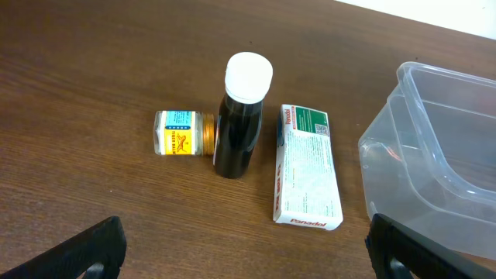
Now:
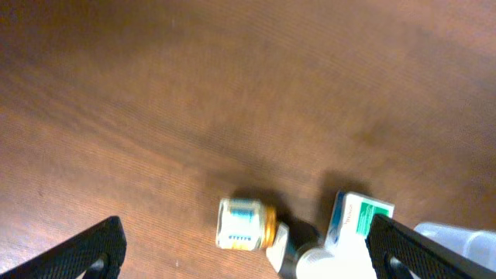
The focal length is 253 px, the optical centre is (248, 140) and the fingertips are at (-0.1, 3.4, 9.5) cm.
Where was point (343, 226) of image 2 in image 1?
[285, 126]
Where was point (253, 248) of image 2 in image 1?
[195, 154]
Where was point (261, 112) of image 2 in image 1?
[198, 73]
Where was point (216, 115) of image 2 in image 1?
[156, 75]
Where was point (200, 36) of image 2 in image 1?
[142, 33]
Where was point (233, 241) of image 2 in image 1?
[171, 131]
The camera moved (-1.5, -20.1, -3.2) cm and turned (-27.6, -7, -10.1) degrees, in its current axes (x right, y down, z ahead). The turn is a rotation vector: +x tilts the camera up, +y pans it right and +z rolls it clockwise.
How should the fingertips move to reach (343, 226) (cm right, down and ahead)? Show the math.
In image 1: (285, 126)
Lens distortion: small
Corrected for the turn = (285, 126) rotated by (27.6, 7, 10.1) degrees = (341, -1)
Shift in y = -1 - 226 = -227 px
Pixels from centre = -1 - 140 = -141 px
Depth = (focal length · move down - pixels from centre · move ahead) / shift = (253 · (-20.1) - (-141) · (-3.2)) / (-227) = (-5085.3 - 451.2) / (-227) = -5536.5 / (-227) = 24.4 cm
Right of the camera = (x - centre x) · depth / focal length = (343 - 248) · 24.4 / 253 = 9.2 cm
Down from the camera = (y - centre y) · depth / focal length = (226 - 140) · 24.4 / 253 = 8.3 cm
Offset = (right, down, depth) - fingertips = (9.2, 8.3, 24.4) - (-0.1, 3.4, 9.5) = (9.3, 4.9, 14.9) cm
Between the fingers? no
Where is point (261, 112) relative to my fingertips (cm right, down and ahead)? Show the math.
In image 1: (198, 73)
Lens distortion: small
Corrected for the turn = (198, 73) rotated by (27.6, 7, 10.1) degrees = (249, -96)
Shift in y = -96 - 112 = -208 px
Pixels from centre = -96 - 140 = -236 px
Depth = (focal length · move down - pixels from centre · move ahead) / shift = (253 · (-20.1) - (-236) · (-3.2)) / (-208) = (-5085.3 - 755.2) / (-208) = -5840.5 / (-208) = 28.1 cm
Right of the camera = (x - centre x) · depth / focal length = (261 - 248) · 28.1 / 253 = 1.4 cm
Down from the camera = (y - centre y) · depth / focal length = (112 - 140) · 28.1 / 253 = -3.1 cm
Offset = (right, down, depth) - fingertips = (1.4, -3.1, 28.1) - (-0.1, 3.4, 9.5) = (1.5, -6.5, 18.6) cm
Between the fingers? no
